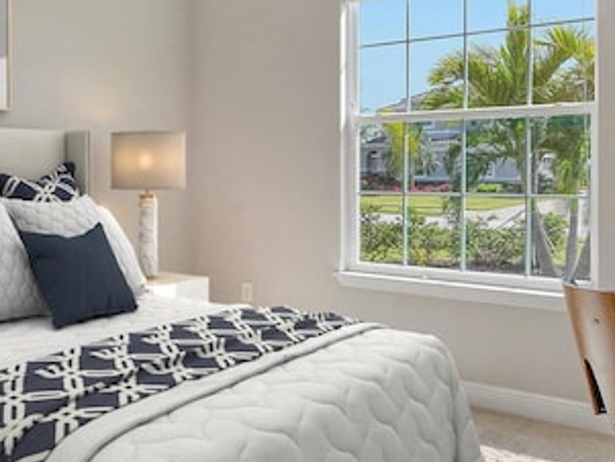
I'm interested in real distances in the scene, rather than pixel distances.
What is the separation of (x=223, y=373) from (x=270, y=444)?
0.37 metres

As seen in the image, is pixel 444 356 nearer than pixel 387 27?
Yes

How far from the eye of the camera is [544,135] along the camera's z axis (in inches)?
142

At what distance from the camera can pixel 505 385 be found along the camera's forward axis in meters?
3.74

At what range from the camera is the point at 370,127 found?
4.04 m

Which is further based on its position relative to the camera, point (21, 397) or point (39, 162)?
point (39, 162)

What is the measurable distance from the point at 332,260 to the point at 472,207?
0.79 metres

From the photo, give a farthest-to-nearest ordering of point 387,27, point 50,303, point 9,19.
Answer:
point 387,27 > point 9,19 > point 50,303

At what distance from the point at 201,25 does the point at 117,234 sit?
1893mm

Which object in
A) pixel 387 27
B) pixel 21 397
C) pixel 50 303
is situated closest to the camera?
pixel 21 397

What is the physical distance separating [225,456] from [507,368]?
248 cm

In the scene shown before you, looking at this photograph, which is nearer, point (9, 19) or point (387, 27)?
point (9, 19)

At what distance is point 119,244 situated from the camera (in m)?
2.98

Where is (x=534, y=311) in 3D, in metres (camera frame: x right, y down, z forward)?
(1.02, 0.36, 3.64)

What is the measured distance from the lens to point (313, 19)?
4055mm

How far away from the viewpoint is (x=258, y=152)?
4288 mm

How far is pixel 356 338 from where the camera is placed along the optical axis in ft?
7.87

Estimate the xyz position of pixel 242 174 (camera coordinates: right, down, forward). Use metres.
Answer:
(-0.40, -0.34, 4.36)

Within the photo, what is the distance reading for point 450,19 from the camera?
3.77 m

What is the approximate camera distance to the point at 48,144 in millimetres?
3428

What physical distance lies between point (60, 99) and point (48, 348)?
1874mm

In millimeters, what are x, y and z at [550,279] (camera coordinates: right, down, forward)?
(1101, 214, 3665)

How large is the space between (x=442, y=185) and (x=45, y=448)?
280 centimetres
